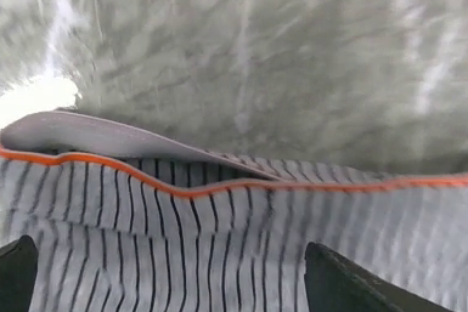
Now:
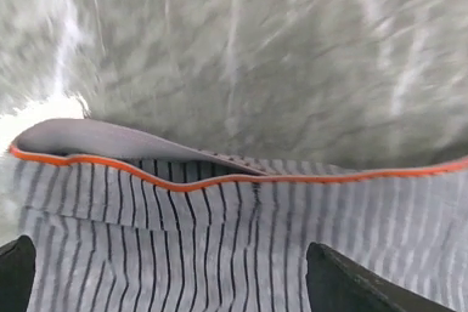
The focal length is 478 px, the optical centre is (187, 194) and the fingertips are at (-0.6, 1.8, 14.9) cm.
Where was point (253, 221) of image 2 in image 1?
[264, 230]
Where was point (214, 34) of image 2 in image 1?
[225, 19]
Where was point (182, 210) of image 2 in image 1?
[186, 216]
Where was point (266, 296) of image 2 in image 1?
[274, 309]
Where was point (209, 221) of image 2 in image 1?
[215, 229]
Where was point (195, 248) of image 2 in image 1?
[198, 257]
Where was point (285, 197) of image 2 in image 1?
[300, 205]
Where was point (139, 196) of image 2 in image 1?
[138, 199]
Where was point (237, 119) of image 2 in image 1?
[248, 115]
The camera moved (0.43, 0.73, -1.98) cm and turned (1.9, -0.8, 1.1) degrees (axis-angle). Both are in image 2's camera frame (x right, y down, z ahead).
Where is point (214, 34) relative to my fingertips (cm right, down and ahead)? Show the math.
In image 1: (225, 19)
Lens distortion: small
Corrected for the turn = (225, 19) rotated by (-1.9, 0.8, -1.1) degrees = (228, 36)
Shift in x = 228 - 214 = 14 px
Pixels from centre = 228 - 187 = 41 px
Depth = (focal length * move right - pixels from centre * move ahead) / shift = (478 * 0.43 - 41 * (-1.98)) / 14 = (205.54 - (-81.18)) / 14 = 286.72 / 14 = 20.5 cm
Right of the camera = (x - centre x) * depth / focal length = (214 - 187) * 20.5 / 478 = 1.2 cm
Down from the camera = (y - centre y) * depth / focal length = (34 - 194) * 20.5 / 478 = -6.9 cm
Offset = (right, down, depth) - fingertips = (1.2, -6.9, 20.5) - (-0.6, 1.8, 14.9) = (1.8, -8.7, 5.6) cm
Between the fingers? no
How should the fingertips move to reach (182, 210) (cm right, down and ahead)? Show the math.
In image 1: (186, 216)
Lens distortion: small
Corrected for the turn = (186, 216) rotated by (-1.9, 0.8, -1.1) degrees = (193, 232)
Shift in y = 232 - 210 = 22 px
Pixels from centre = 232 - 194 = 38 px
Depth = (focal length * move down - pixels from centre * move ahead) / shift = (478 * 0.73 - 38 * (-1.98)) / 22 = (348.94 - (-75.24)) / 22 = 424.18 / 22 = 19.3 cm
Right of the camera = (x - centre x) * depth / focal length = (182 - 187) * 19.3 / 478 = -0.2 cm
Down from the camera = (y - centre y) * depth / focal length = (210 - 194) * 19.3 / 478 = 0.6 cm
Offset = (right, down, depth) - fingertips = (-0.2, 0.6, 19.3) - (-0.6, 1.8, 14.9) = (0.4, -1.2, 4.4) cm
Between the fingers? no
